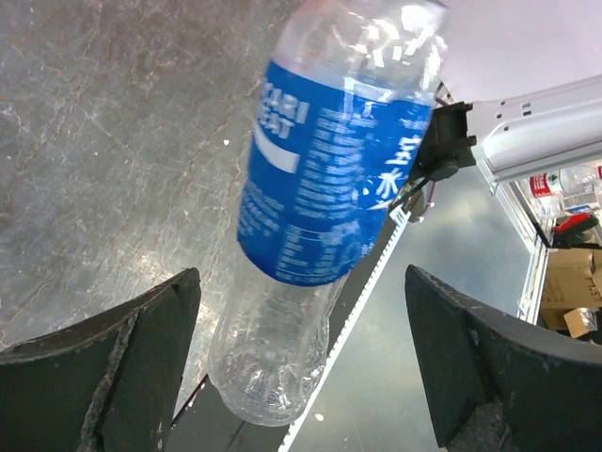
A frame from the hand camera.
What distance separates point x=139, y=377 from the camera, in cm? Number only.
9.2
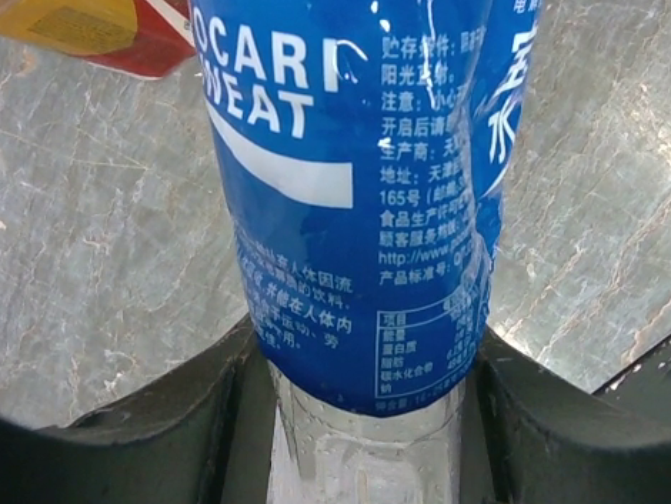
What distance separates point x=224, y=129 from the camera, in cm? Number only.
8.7
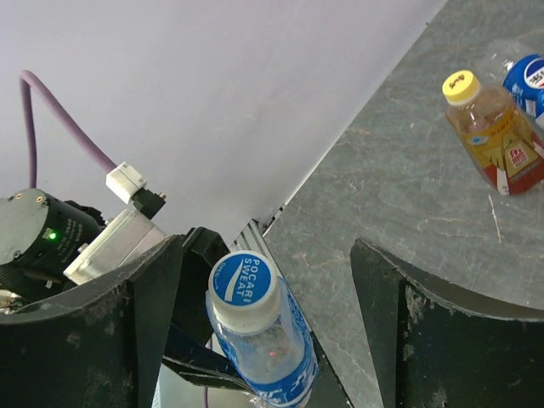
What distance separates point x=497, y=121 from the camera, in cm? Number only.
32.8
